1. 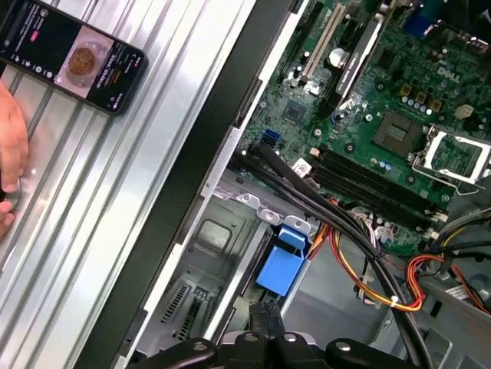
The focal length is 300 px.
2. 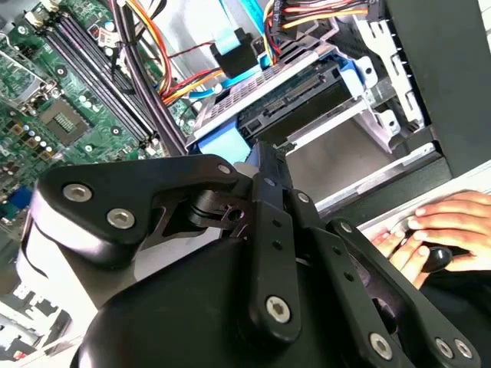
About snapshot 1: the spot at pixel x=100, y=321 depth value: 17.3 cm.
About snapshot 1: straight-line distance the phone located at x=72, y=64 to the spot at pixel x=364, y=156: 33.7 cm.
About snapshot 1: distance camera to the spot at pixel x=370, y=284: 33.0 cm.
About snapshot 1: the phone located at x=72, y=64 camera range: 33.3 cm.
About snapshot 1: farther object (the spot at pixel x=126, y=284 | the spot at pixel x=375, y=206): The spot at pixel x=375, y=206.
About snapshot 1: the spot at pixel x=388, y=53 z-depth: 32.5 cm.
